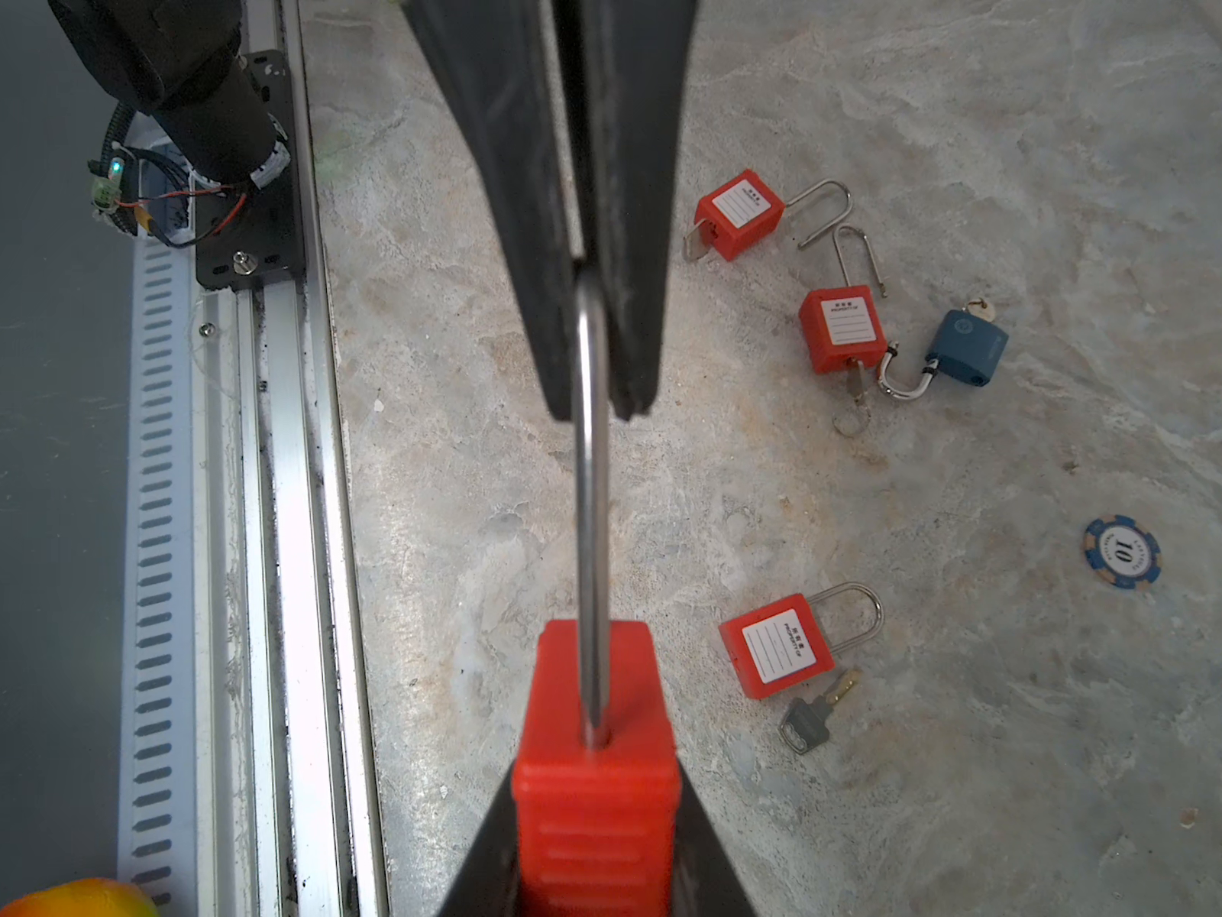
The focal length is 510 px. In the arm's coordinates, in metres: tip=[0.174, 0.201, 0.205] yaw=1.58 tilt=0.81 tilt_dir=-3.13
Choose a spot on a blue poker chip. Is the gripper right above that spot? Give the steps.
Blue poker chip: at (1121, 552)
Where the gripper would land: (576, 788)
Offset right in the image ≈ 0.312 m
Offset up in the image ≈ 0.084 m
Image right, in the arm's axes = (cos(yaw), sin(yaw)) = (cos(1.58), sin(1.58)) = (-0.009, 1.000)
Image up, in the arm's axes = (-sin(yaw), cos(yaw)) = (-1.000, -0.009)
Move = offset right × image right + offset up × image up = 0.312 × (-0.009, 1.000) + 0.084 × (-1.000, -0.009) = (-0.087, 0.311) m
New position = tip + move = (0.174, 0.201) + (-0.087, 0.311) = (0.087, 0.512) m
Length of the move = √((-0.087)² + 0.311²) = 0.323 m
Lined up (within 0.02 m)? 0.323 ≥ 0.02, so no
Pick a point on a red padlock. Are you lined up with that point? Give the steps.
Red padlock: at (594, 715)
Where the gripper would land: (576, 788)
Offset right in the image ≈ 0.002 m
Offset up in the image ≈ 0.013 m
Image right, in the arm's axes = (cos(yaw), sin(yaw)) = (cos(1.58), sin(1.58)) = (-0.009, 1.000)
Image up, in the arm's axes = (-sin(yaw), cos(yaw)) = (-1.000, -0.009)
Move = offset right × image right + offset up × image up = 0.002 × (-0.009, 1.000) + 0.013 × (-1.000, -0.009) = (-0.013, 0.002) m
New position = tip + move = (0.174, 0.201) + (-0.013, 0.002) = (0.161, 0.203) m
Length of the move = √((-0.013)² + 0.002²) = 0.013 m
Lined up (within 0.02 m)? 0.013 < 0.02, so yes
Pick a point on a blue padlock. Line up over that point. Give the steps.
Blue padlock: at (966, 350)
Where the gripper would land: (576, 788)
Offset right in the image ≈ 0.242 m
Offset up in the image ≈ 0.200 m
Image right, in the arm's axes = (cos(yaw), sin(yaw)) = (cos(1.58), sin(1.58)) = (-0.009, 1.000)
Image up, in the arm's axes = (-sin(yaw), cos(yaw)) = (-1.000, -0.009)
Move = offset right × image right + offset up × image up = 0.242 × (-0.009, 1.000) + 0.200 × (-1.000, -0.009) = (-0.202, 0.240) m
New position = tip + move = (0.174, 0.201) + (-0.202, 0.240) = (-0.028, 0.441) m
Length of the move = √((-0.202)² + 0.240²) = 0.314 m
Lined up before the move (within 0.02 m)? 0.314 ≥ 0.02, so no
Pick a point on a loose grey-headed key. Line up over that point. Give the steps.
Loose grey-headed key: at (812, 719)
Where the gripper would land: (576, 788)
Offset right in the image ≈ 0.126 m
Offset up in the image ≈ 0.001 m
Image right, in the arm's axes = (cos(yaw), sin(yaw)) = (cos(1.58), sin(1.58)) = (-0.009, 1.000)
Image up, in the arm's axes = (-sin(yaw), cos(yaw)) = (-1.000, -0.009)
Move = offset right × image right + offset up × image up = 0.126 × (-0.009, 1.000) + 0.001 × (-1.000, -0.009) = (-0.002, 0.126) m
New position = tip + move = (0.174, 0.201) + (-0.002, 0.126) = (0.172, 0.327) m
Length of the move = √((-0.002)² + 0.126²) = 0.126 m
Lined up before the move (within 0.02 m)? 0.126 ≥ 0.02, so no
